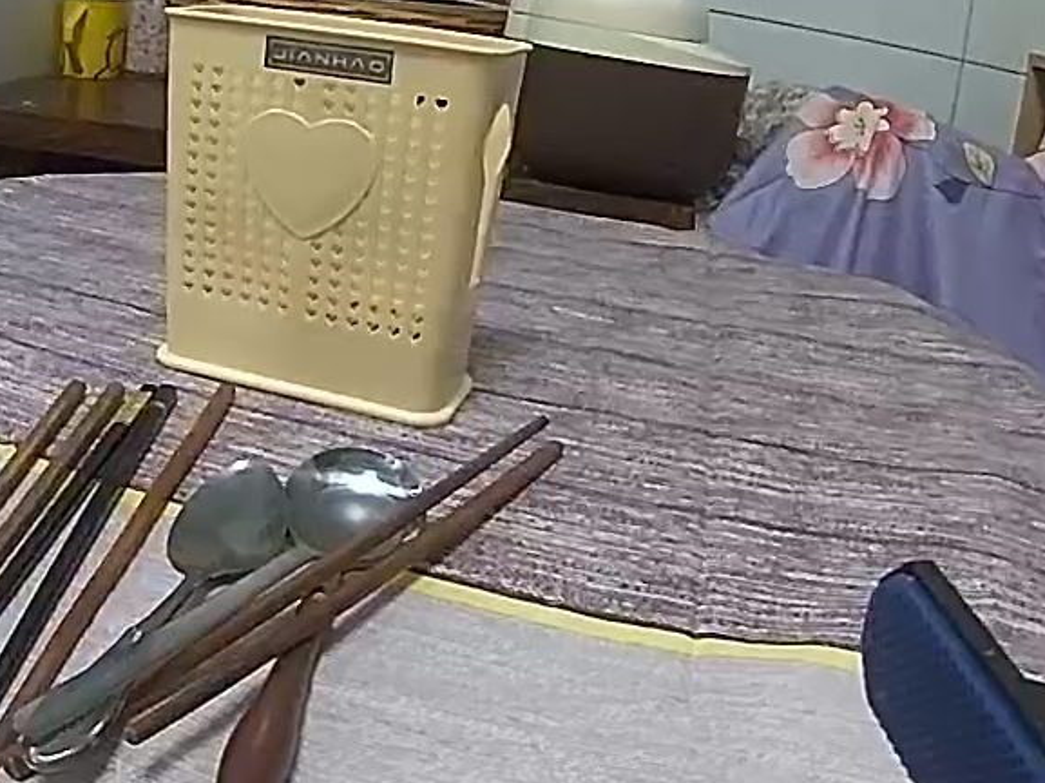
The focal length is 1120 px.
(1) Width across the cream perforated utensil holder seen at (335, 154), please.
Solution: 137mm
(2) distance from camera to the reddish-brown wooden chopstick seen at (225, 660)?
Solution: 268mm
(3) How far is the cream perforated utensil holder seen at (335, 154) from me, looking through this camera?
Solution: 434mm
